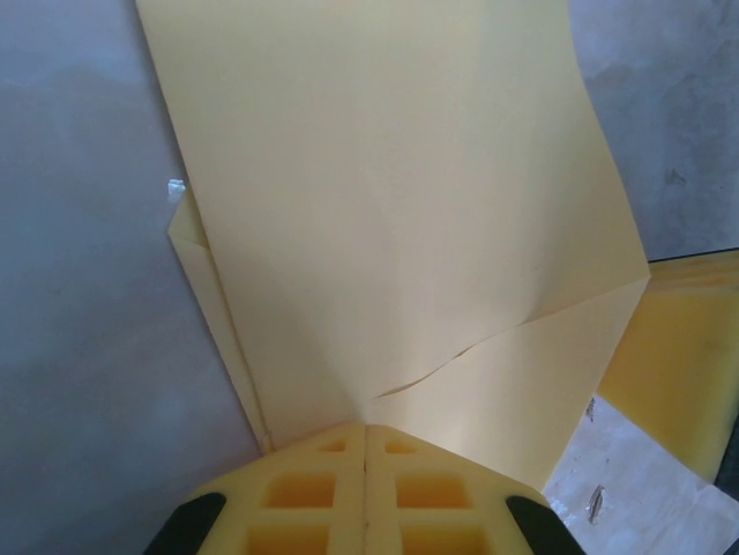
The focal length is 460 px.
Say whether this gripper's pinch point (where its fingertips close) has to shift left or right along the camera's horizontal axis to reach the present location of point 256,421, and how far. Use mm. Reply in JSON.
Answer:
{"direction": "left", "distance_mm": 20}

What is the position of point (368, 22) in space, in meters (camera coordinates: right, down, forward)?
(0.001, -0.045, 0.079)

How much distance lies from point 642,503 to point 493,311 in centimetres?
13.7

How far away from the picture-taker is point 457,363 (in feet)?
0.35

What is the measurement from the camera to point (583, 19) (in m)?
0.11

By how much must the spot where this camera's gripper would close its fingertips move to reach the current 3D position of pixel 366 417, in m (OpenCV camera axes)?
(0.000, -0.006, 0.001)

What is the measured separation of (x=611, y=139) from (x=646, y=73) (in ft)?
0.08

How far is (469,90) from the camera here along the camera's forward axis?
94mm

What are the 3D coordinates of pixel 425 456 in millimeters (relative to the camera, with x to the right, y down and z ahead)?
(11, 29, 76)

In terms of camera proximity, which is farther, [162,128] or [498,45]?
[498,45]

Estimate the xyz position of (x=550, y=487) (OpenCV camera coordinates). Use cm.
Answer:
(5.9, 6.5, 14.1)

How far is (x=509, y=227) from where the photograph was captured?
0.11 m

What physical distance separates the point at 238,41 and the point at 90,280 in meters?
0.04

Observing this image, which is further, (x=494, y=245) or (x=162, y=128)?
(x=494, y=245)

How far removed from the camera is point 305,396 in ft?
0.28

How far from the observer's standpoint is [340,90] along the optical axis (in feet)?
0.26

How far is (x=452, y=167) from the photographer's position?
0.313 ft

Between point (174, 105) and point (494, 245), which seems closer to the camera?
point (174, 105)

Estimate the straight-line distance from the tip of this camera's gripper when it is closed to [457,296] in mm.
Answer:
38

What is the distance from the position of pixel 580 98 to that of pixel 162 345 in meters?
0.11

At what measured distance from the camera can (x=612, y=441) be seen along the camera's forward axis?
0.517 ft

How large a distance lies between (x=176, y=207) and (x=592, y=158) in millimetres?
105

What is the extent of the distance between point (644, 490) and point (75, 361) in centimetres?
20.8

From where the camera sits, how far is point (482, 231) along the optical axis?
10.3 centimetres

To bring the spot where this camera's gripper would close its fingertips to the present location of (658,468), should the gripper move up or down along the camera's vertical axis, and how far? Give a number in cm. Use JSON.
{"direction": "down", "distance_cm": 4.3}
